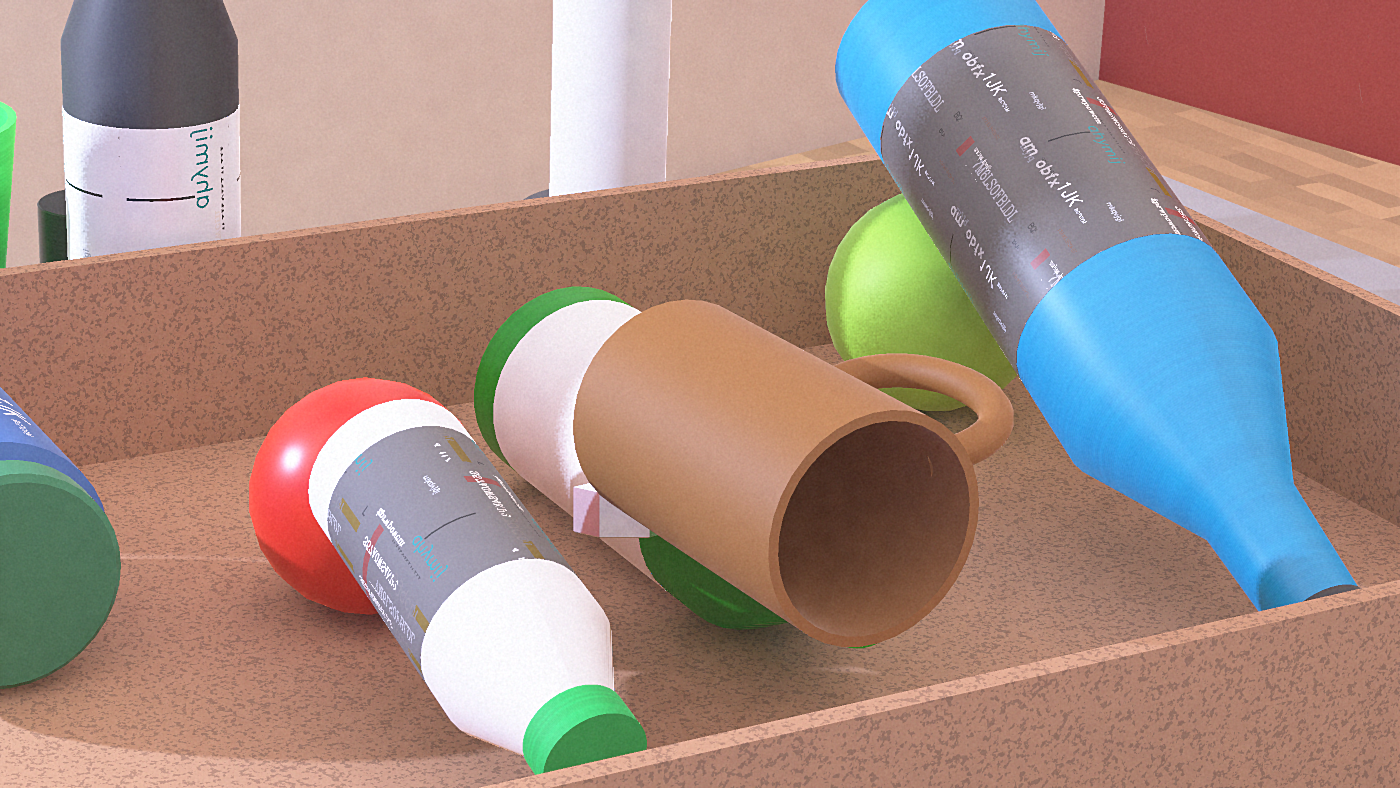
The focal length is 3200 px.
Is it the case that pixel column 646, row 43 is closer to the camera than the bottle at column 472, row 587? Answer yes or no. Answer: no
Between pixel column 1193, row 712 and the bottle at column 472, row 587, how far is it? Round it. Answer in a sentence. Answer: From the bottle at column 472, row 587 to pixel column 1193, row 712 it is 19 cm.
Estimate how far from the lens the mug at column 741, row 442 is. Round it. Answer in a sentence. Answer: The distance between the lens and the mug at column 741, row 442 is 85 cm.
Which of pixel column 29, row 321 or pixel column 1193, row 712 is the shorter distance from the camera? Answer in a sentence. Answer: When pixel column 29, row 321 and pixel column 1193, row 712 are compared by distance to the camera, the closer is pixel column 1193, row 712.
